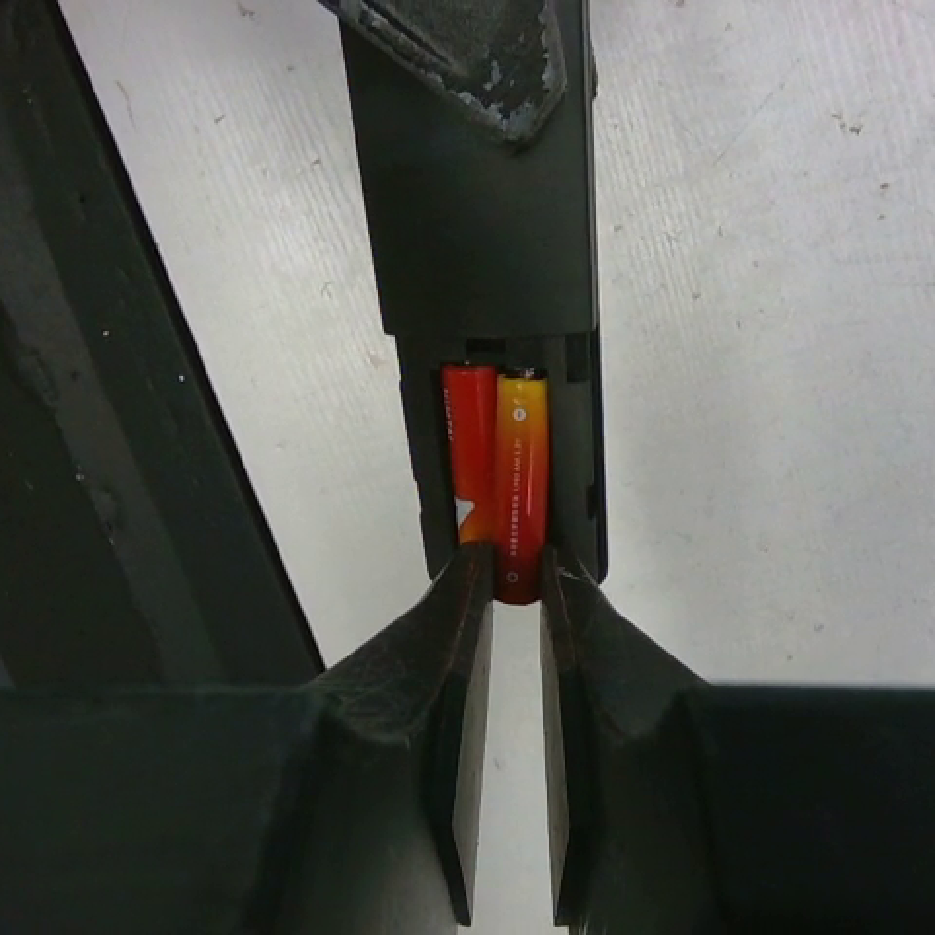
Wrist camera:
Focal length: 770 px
[request] Is the gripper pointing at the orange-red battery at 523,413 tightly enough, meaning within 1 cm?
[reply] no
[request] How far off is the orange-red battery at 523,413 from whoever took this picture (cm)? Roughly is fine. Digits only.
[reply] 14
